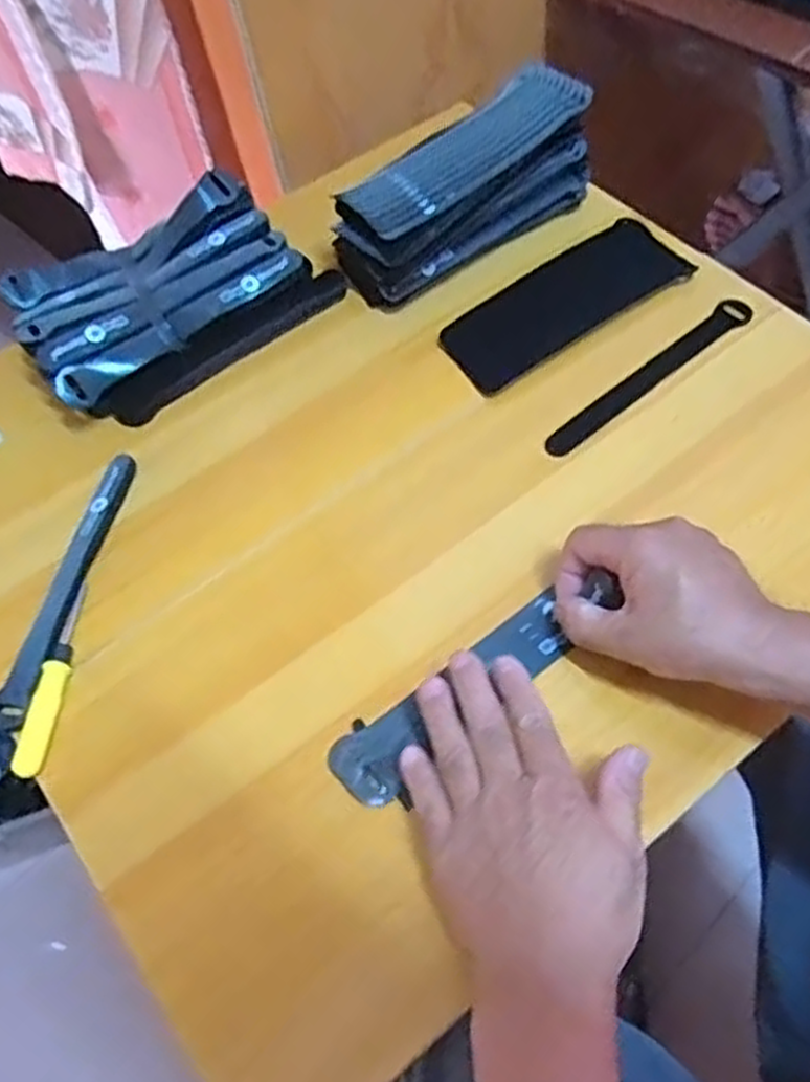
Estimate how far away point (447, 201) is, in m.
0.59
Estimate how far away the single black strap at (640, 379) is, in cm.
59.2
